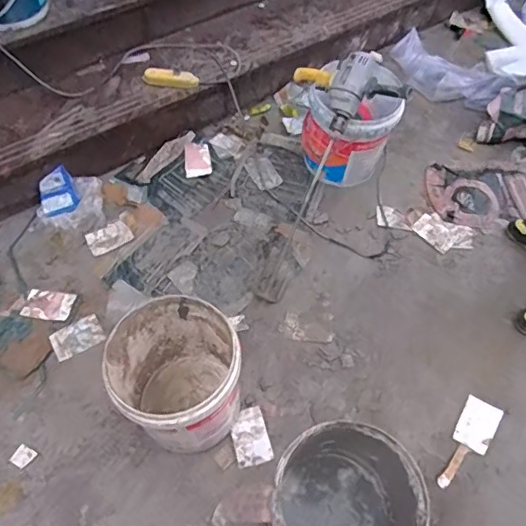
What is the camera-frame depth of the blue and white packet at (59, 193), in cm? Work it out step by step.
Edge pixels: (54, 168), (70, 212)
Actual size across the line of sight ~ 16.1 cm
Size in pixels = sqrt((70 - 54)**2 + (212 - 168)**2) = 47 px
Focal length ~ 520 px
Depth = focal length * actual size / size in pixels = 520 * 16.1 / 47 = 178.1 cm
